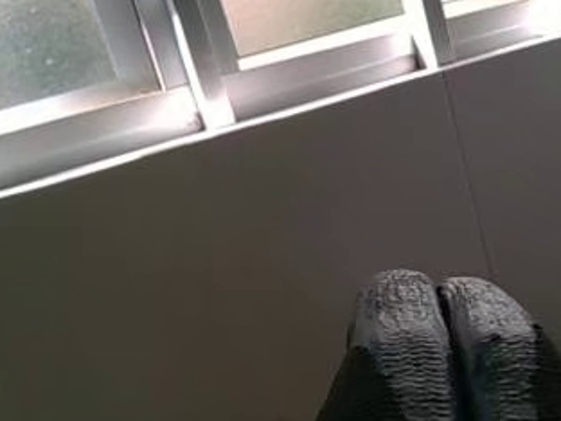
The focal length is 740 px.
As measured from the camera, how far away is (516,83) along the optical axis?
1.788ft

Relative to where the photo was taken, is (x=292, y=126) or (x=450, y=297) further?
(x=292, y=126)

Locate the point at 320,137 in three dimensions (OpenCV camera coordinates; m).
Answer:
(0.029, -0.050, 0.512)

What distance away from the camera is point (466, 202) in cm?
54.5

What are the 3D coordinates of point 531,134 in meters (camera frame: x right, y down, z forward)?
(0.197, -0.060, 0.552)

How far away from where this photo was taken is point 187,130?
56.8 cm

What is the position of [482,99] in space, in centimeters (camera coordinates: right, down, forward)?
(15.4, -8.4, 53.9)

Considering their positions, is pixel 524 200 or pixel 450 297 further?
pixel 524 200

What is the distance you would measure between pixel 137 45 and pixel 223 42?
0.214 ft

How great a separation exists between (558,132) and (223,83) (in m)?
0.264

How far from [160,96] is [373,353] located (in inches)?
20.01

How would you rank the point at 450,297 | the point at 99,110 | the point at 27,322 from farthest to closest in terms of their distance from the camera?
the point at 99,110
the point at 27,322
the point at 450,297

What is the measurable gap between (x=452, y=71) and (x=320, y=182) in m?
0.131

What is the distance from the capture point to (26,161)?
0.540 m

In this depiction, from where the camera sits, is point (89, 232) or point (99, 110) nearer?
point (89, 232)

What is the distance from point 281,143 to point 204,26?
0.108 meters

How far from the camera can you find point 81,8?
573 millimetres

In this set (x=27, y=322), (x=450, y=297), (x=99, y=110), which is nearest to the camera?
(x=450, y=297)

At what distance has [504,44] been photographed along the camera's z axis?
624 millimetres

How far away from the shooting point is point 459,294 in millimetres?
84

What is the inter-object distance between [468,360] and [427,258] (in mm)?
479

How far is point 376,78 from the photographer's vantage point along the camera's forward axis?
0.602m

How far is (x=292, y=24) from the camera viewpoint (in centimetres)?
60.1
